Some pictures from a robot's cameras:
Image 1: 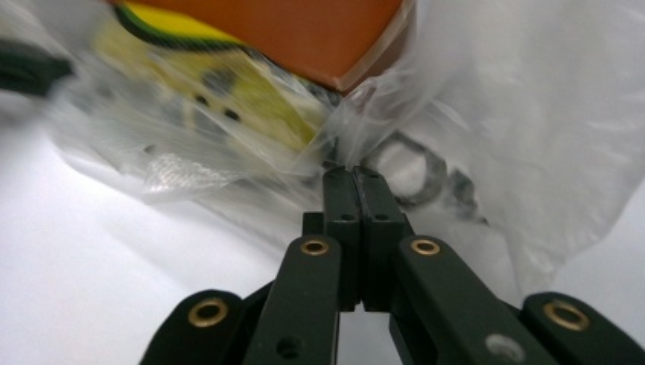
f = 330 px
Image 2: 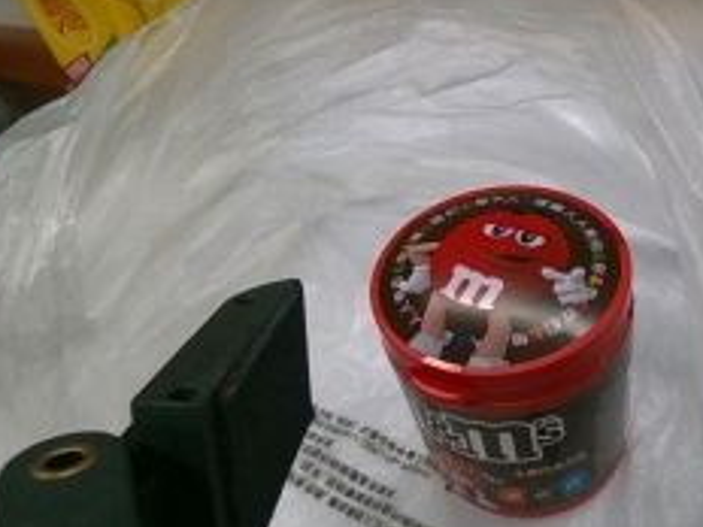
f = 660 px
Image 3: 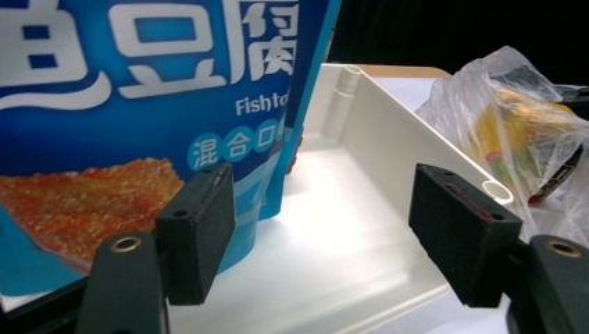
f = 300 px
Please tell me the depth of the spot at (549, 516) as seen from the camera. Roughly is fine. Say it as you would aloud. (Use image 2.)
one hundred eighty-two millimetres
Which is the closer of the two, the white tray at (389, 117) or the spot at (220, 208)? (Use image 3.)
the spot at (220, 208)
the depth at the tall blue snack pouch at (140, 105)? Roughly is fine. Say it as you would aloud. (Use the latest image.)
one hundred three millimetres
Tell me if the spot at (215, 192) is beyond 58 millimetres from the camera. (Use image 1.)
yes
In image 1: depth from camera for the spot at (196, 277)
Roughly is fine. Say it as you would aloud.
one hundred thirty millimetres
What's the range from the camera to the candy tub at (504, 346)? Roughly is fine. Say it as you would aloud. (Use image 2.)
one hundred forty-two millimetres
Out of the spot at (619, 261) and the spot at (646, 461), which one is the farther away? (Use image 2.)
the spot at (646, 461)
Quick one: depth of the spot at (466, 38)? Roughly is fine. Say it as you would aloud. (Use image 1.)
one hundred forty-nine millimetres
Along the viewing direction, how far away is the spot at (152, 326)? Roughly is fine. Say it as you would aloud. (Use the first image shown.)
one hundred twenty-two millimetres
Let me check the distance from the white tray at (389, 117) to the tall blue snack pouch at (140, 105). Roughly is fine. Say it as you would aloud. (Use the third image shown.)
two hundred sixteen millimetres
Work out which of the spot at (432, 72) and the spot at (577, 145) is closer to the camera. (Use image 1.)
the spot at (577, 145)
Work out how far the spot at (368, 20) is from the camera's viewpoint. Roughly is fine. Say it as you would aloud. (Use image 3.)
two thousand one hundred eighty-three millimetres
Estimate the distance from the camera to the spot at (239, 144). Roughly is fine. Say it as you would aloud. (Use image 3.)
one hundred thirty-four millimetres
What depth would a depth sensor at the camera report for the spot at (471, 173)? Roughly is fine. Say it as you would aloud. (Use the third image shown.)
two hundred six millimetres
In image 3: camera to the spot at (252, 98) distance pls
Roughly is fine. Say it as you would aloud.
one hundred thirty-one millimetres
